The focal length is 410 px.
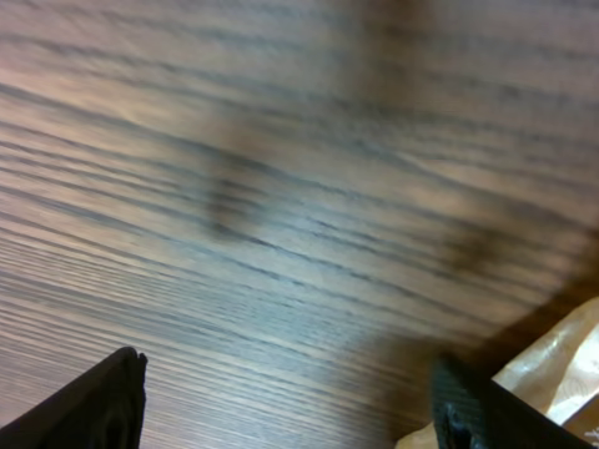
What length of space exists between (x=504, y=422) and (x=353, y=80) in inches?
2.73

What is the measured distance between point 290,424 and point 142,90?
12.9 cm

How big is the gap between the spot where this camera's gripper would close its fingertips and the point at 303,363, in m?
0.043

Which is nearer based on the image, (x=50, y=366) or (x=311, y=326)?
(x=311, y=326)

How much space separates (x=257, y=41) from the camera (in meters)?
0.086

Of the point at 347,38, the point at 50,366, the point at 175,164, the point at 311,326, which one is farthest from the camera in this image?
the point at 50,366

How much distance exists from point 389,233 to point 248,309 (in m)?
0.051

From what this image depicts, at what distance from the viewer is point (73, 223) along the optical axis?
0.118 metres

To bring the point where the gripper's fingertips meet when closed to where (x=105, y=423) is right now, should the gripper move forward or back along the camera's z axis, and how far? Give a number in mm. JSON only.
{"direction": "back", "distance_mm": 22}

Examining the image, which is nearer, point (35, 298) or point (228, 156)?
point (228, 156)

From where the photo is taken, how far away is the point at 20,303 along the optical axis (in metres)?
0.141

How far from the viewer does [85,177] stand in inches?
4.31

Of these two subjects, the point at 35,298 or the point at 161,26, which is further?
the point at 35,298

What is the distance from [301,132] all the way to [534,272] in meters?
0.071

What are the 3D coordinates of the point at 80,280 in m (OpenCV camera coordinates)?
(-0.071, 0.018, 0.130)

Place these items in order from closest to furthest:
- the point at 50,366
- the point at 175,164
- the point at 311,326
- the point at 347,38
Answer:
the point at 347,38, the point at 175,164, the point at 311,326, the point at 50,366

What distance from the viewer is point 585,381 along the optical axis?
0.340 ft

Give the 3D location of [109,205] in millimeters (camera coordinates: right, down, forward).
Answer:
(-54, -5, 113)

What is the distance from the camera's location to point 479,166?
93 millimetres

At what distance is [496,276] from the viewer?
4.27 inches

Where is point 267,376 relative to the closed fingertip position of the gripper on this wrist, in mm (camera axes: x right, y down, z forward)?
(-10, 19, 48)

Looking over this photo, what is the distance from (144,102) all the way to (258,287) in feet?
0.196

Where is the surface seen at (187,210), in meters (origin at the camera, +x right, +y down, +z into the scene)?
(-0.031, -0.004, 0.111)

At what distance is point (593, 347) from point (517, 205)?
4.3 cm

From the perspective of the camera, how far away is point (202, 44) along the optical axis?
0.087m

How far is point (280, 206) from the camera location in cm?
10.6

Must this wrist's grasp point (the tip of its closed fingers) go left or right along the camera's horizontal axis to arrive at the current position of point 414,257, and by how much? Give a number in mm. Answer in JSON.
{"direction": "right", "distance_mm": 32}
